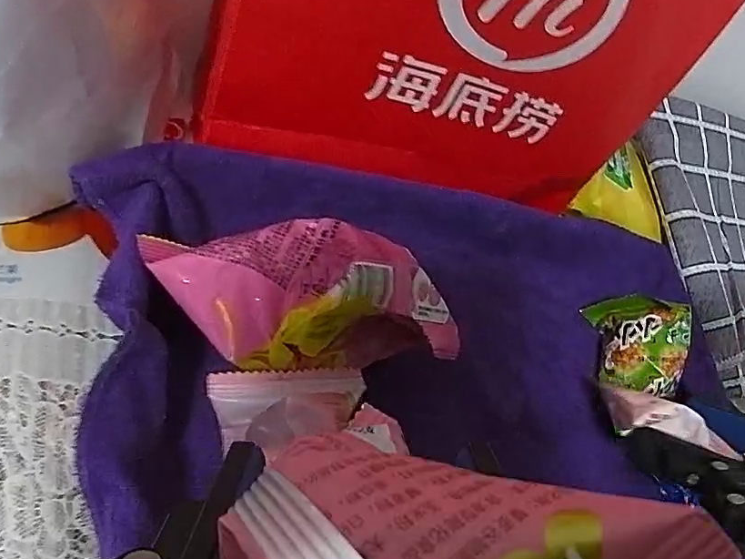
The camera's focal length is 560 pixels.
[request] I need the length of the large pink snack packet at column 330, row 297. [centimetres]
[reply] 9.9 centimetres.
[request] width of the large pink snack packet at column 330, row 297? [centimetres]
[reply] 5.4 centimetres.
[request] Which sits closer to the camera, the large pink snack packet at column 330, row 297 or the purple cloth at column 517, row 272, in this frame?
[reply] The large pink snack packet.
